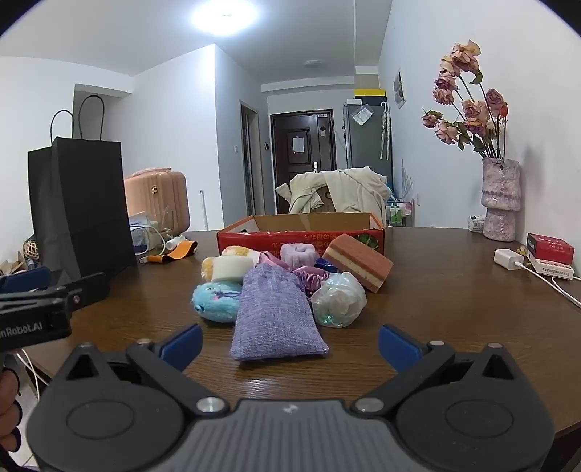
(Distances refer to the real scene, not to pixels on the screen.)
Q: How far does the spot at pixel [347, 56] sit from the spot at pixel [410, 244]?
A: Roughly 3.7 m.
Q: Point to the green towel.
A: No green towel in this image.
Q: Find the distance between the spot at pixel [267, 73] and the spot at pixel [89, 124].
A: Roughly 3.0 m.
